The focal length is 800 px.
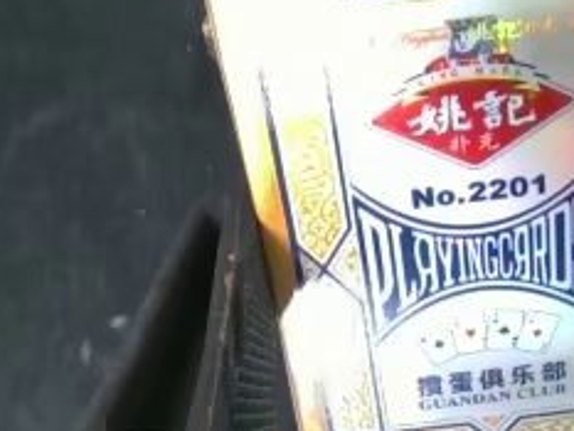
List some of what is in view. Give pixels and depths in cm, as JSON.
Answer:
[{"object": "playing-card box", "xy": [471, 173], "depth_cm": 10.0}]

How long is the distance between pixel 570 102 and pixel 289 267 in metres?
0.042

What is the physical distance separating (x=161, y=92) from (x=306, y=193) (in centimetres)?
4.6

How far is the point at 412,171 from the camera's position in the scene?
10.0cm

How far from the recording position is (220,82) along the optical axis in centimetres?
13.7

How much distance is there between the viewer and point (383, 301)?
0.109m

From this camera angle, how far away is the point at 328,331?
11.1 cm

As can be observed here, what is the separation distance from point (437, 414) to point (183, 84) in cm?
6.8

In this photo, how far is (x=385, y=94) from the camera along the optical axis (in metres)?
0.096

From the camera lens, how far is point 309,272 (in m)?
0.108

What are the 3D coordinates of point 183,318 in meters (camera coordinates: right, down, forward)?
(-0.011, 0.012, 0.094)

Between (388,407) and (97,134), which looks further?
(97,134)

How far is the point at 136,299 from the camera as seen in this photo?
15.7 cm

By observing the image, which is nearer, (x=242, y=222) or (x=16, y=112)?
(x=242, y=222)

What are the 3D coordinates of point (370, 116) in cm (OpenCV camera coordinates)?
(1.1, -1.2, 9.8)

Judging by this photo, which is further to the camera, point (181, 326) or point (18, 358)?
point (18, 358)

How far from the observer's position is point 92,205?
5.88 inches
